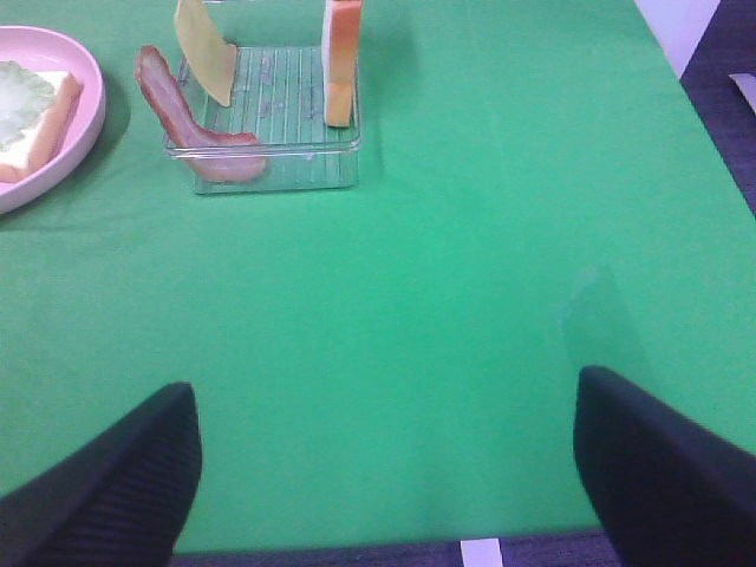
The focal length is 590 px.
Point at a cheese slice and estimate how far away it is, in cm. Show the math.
Pixel: (343, 17)
Endpoints: (323, 61), (356, 64)
Size in the image = sqrt((356 - 323)**2 + (64 - 61)**2) = 33 px
True size ~ 2.3 cm
Distance = focal length * true size / size in the image = 590 * 2.3 / 33 = 41.1 cm
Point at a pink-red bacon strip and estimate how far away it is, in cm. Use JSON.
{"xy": [158, 85], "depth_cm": 38.9}
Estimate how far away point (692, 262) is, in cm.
40.3
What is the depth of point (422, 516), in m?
0.31
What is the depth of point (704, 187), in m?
0.44
